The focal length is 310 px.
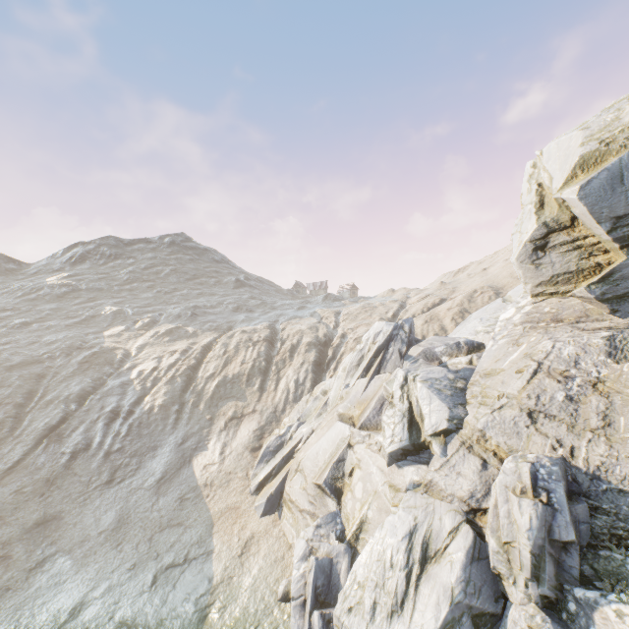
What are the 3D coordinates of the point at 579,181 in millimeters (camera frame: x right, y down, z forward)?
(11304, -5683, 13422)

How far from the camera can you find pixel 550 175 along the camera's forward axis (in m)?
16.2

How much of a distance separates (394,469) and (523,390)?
721 centimetres

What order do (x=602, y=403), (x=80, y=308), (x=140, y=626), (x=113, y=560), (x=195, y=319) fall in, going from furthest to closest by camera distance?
(x=80, y=308) > (x=195, y=319) > (x=113, y=560) > (x=140, y=626) > (x=602, y=403)

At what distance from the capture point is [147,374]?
3875 centimetres

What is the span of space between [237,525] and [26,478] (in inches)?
742

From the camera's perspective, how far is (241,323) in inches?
2218

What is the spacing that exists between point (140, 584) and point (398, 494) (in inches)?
596

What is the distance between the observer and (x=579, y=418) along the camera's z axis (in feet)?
37.8

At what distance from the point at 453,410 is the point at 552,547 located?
6.27 meters

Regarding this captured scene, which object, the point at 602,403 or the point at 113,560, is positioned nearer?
the point at 602,403

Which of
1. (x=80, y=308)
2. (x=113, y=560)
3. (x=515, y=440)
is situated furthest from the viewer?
(x=80, y=308)

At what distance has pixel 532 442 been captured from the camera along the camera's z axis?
12039mm

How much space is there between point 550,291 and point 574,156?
6324mm

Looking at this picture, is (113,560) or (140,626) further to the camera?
(113,560)

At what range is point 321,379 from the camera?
34.3 m

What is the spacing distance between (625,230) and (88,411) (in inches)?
1673

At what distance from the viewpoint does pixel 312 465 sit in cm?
2075

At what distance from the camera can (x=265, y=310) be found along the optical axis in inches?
2719

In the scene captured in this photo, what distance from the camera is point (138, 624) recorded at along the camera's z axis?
49.7ft

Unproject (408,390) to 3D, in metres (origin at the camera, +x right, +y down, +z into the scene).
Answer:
(5.31, 4.31, 17.80)

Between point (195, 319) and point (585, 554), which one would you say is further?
point (195, 319)

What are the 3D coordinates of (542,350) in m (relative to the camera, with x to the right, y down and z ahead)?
(10.17, 1.60, 14.06)
